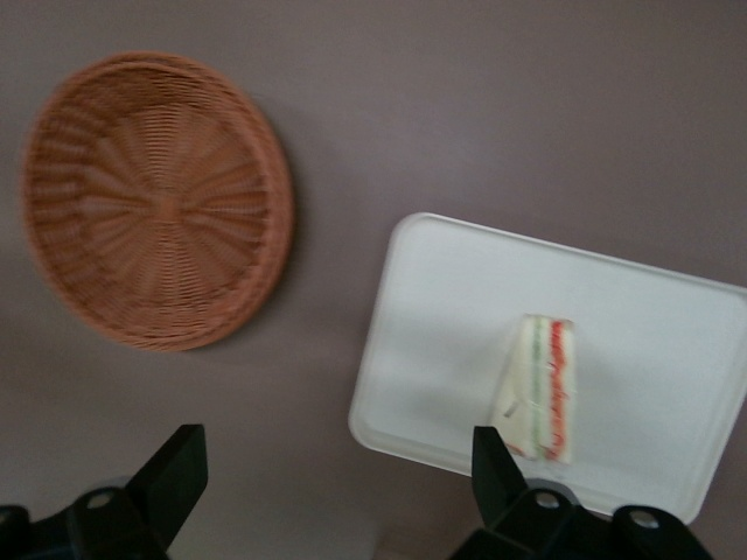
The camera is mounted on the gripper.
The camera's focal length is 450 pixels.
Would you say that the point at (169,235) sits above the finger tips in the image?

Yes.

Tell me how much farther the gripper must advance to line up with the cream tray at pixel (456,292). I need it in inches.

12.4 inches ahead.

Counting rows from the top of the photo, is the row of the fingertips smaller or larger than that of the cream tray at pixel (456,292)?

The row number is larger for the fingertips.

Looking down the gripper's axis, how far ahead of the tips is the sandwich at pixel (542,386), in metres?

About 0.279 metres, forward only.

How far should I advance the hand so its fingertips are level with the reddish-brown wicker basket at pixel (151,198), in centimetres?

The reddish-brown wicker basket at pixel (151,198) is 34.9 centimetres ahead.

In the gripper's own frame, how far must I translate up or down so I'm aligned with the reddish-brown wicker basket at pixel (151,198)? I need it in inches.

The up/down move of the end effector in its own frame that lines it up with the reddish-brown wicker basket at pixel (151,198) is 3.6 inches up.

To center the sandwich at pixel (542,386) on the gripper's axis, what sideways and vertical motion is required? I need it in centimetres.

The in-plane displacement from the gripper axis to the sandwich at pixel (542,386) amounts to 18.1 centimetres right and 9.7 centimetres down.

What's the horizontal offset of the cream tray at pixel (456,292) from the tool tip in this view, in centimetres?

Roughly 9.8 centimetres right for the cream tray at pixel (456,292).

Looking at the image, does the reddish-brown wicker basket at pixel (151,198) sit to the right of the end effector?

No

